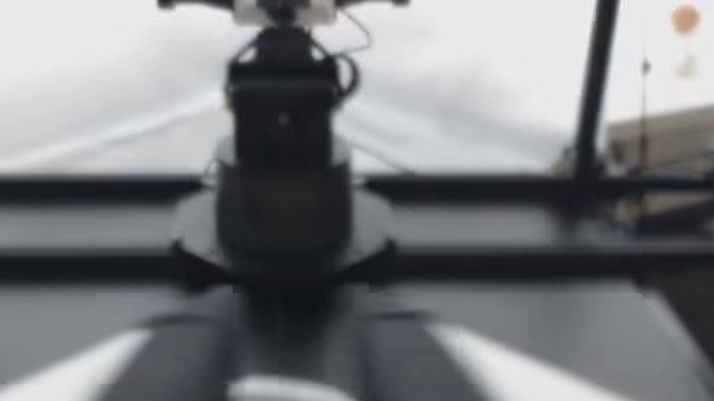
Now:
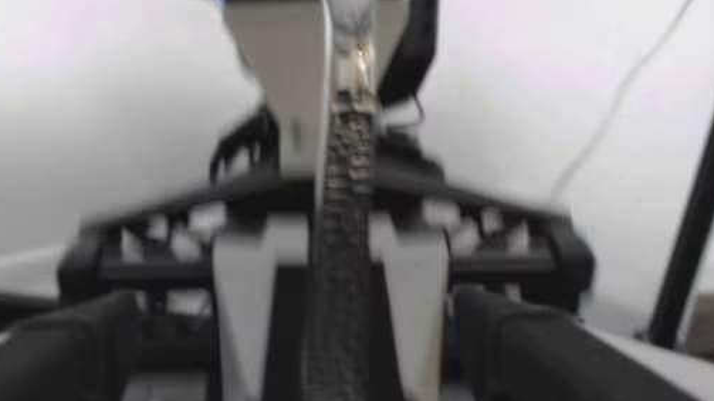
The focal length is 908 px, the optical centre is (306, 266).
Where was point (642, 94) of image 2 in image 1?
out of view
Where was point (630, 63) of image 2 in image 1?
out of view
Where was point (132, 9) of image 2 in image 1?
out of view
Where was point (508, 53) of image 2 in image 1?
out of view
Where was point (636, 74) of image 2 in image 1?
out of view
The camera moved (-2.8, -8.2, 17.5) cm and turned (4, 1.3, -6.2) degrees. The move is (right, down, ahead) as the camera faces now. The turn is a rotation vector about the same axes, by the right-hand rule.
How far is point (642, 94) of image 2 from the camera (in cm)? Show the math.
Match in image 1: out of view, so can't triangulate
Depth by eye ≈ 84.2 cm
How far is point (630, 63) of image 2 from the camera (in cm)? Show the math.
Match in image 1: out of view, so can't triangulate
Depth by eye ≈ 83.6 cm
